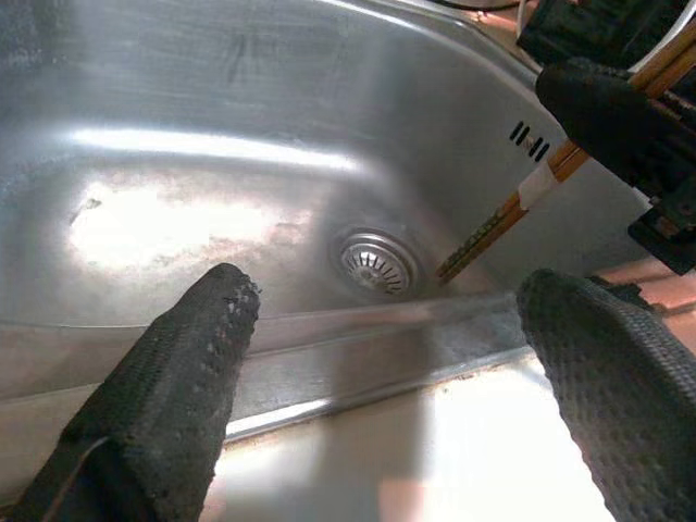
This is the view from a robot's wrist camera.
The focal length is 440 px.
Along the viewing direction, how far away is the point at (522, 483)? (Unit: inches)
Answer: approx. 4.4 inches
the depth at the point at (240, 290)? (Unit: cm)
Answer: approx. 9.2 centimetres
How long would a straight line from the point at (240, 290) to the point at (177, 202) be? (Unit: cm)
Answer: approx. 34.5 centimetres
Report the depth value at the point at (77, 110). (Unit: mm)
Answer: approx. 364 millimetres
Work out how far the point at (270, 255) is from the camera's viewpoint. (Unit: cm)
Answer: approx. 41.2 centimetres
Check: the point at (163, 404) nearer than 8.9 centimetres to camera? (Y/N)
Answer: Y
